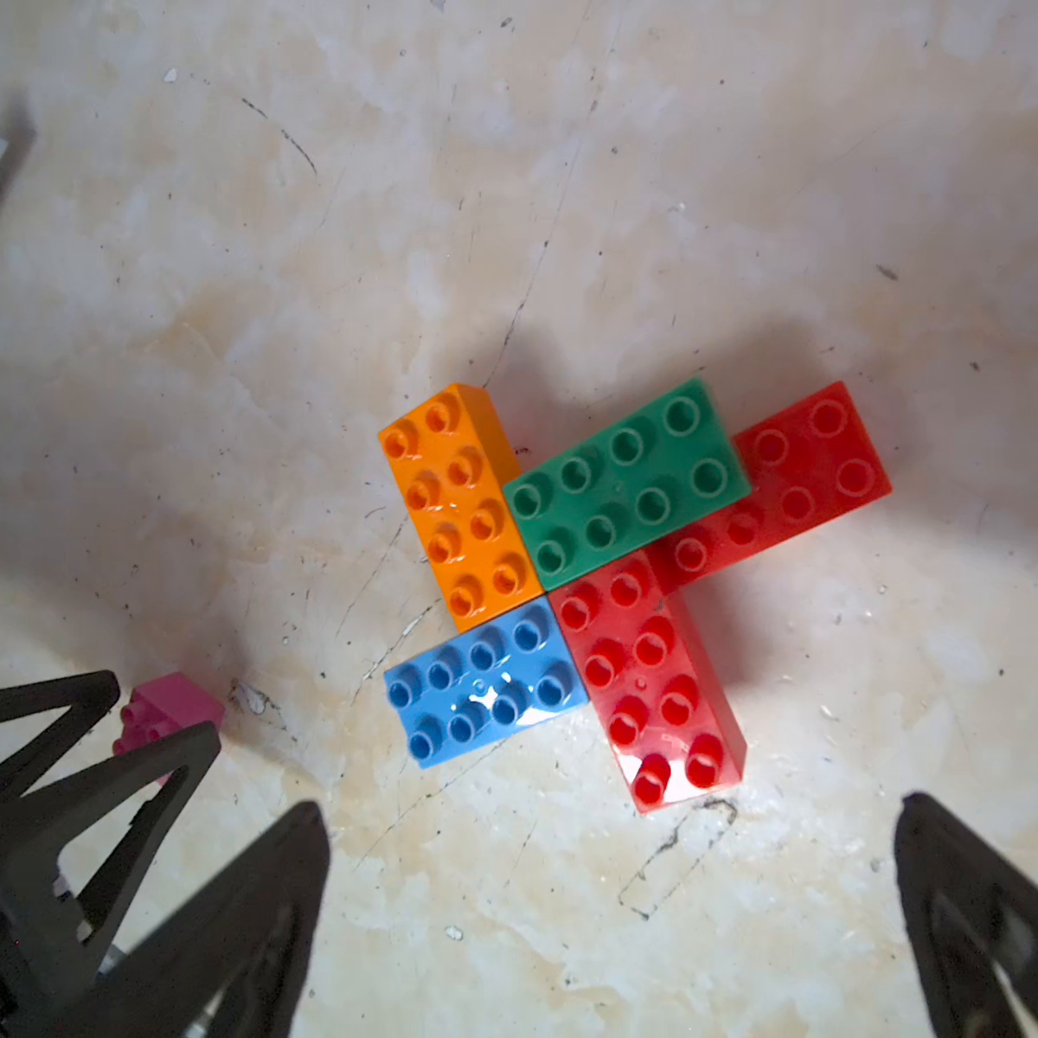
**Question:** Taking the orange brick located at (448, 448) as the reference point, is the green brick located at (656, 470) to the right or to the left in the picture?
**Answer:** right

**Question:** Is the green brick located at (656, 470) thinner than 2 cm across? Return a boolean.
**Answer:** false

